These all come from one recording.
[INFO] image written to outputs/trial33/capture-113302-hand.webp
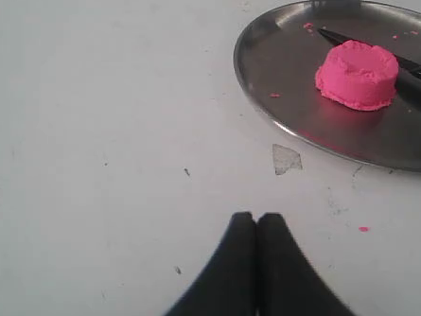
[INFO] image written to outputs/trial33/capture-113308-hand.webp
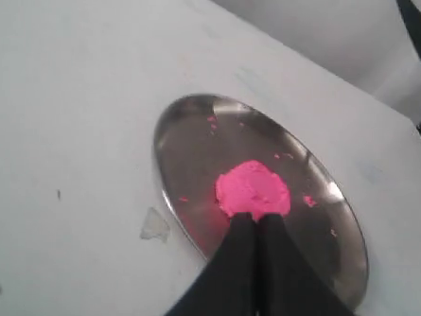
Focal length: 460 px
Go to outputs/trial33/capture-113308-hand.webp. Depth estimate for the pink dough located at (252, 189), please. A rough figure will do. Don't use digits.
sixteen inches
